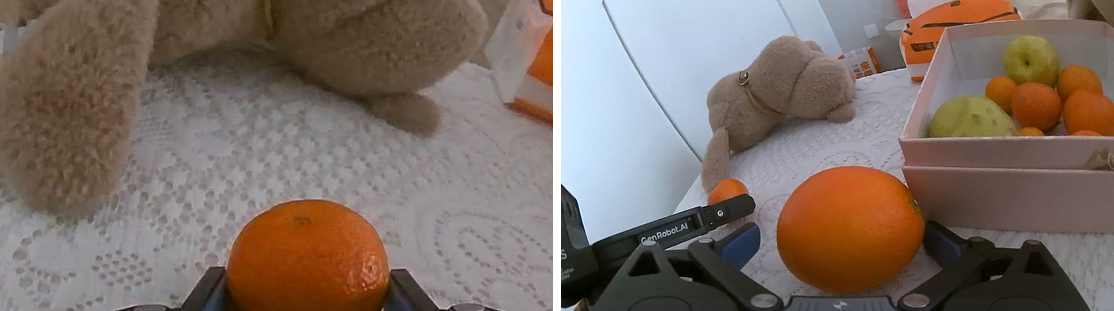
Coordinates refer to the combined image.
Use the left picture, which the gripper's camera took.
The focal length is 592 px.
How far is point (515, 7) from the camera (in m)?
0.388
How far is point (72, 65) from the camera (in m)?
0.178
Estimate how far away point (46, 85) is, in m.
0.174
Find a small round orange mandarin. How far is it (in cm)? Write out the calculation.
Location: (309, 277)
Edges: (225, 277), (389, 277)
Size in the image = 389 - 225 = 164 px
True size ≈ 3.8 cm
Distance = focal length · true size / size in the image = 592 · 3.8 / 164 = 13.7 cm
